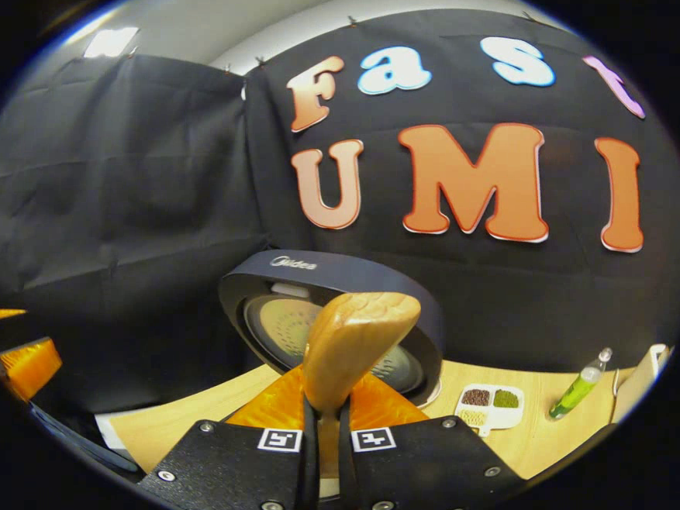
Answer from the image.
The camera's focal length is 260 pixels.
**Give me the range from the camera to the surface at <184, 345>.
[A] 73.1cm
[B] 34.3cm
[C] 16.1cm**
A

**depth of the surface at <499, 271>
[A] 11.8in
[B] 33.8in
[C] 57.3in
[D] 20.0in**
D

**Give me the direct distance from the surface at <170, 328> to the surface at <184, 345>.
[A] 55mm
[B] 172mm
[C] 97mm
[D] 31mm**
C

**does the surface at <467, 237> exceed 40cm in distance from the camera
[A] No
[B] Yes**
B

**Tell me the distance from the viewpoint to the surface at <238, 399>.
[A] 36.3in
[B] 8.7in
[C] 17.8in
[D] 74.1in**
C

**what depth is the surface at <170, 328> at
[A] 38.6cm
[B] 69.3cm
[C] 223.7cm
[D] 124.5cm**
B

